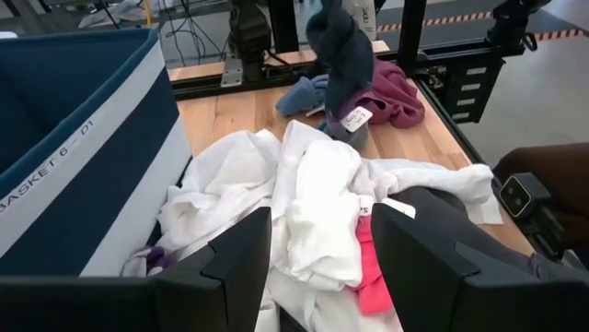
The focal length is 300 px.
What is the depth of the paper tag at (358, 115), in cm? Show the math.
True span ≈ 5.1 cm
Opposite edges: (345, 127), (367, 109)
Span in pixels = √((367 - 345)² + (127 - 109)²) = 28 px
Distance from the camera = focal length · true span / span in pixels = 300 · 5.1 / 28 = 54.6 cm
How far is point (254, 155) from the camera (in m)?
0.43
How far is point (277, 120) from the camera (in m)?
0.64
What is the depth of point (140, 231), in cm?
31.3
